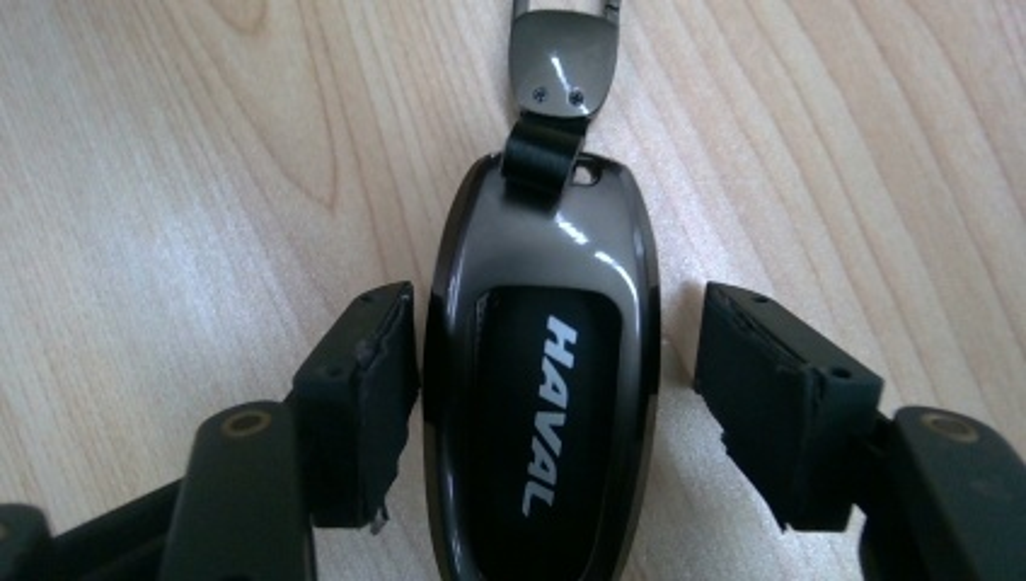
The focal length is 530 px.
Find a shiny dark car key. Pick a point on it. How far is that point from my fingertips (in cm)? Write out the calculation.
Where the fingertips would meet: pixel (553, 320), depth ≈ 11.2 cm
Shiny dark car key: pixel (543, 318), depth ≈ 8.1 cm
Forward = object depth - fingertip depth = 8.1 - 11.2 = -3.1 cm
Right of the fingertips ≈ -0.4 cm
Down from the fingertips ≈ -0.2 cm
Total distance = √(forward² + right² + down²) = √((-3.1)² + (-0.4)² + (-0.2)²) = 3.1 cm
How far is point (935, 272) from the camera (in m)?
0.106
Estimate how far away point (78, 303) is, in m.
0.109
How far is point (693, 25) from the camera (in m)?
0.107
